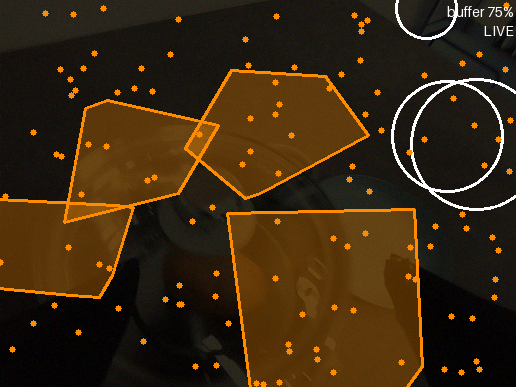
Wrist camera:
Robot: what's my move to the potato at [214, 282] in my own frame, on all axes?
Left by 4.2 centimeters, down by 10.7 centimeters and forward by 14.9 centimeters.

